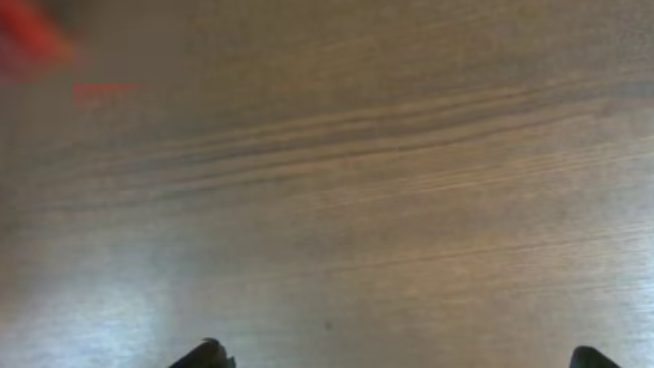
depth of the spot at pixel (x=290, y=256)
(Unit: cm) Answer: about 37.5 cm
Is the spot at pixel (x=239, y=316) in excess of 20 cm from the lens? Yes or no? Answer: yes
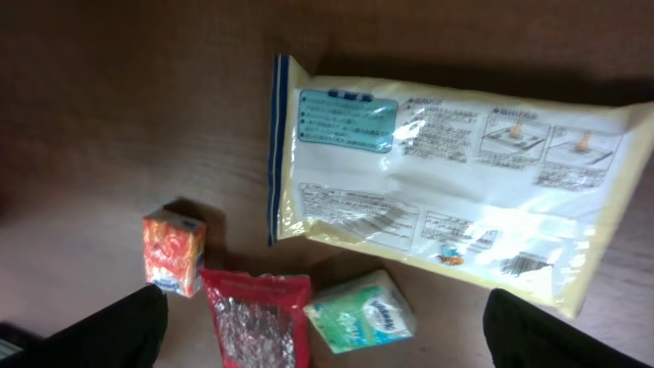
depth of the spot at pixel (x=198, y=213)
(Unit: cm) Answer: about 30.5 cm
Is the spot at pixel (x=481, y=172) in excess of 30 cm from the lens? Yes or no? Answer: no
